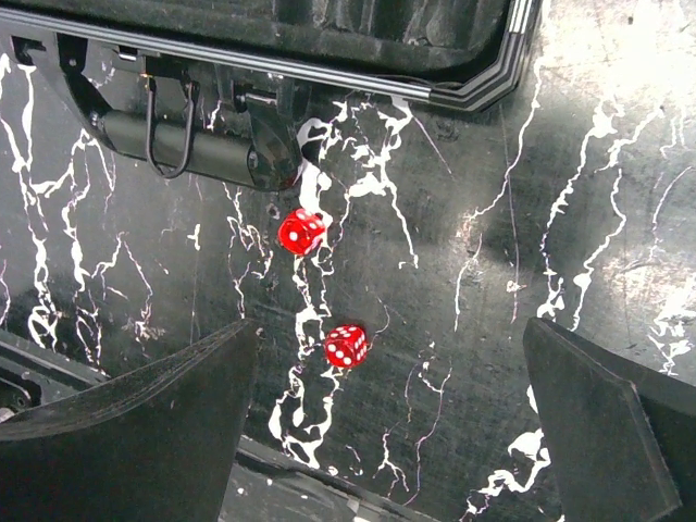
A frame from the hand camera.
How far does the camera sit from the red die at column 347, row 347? It's 248 mm away.
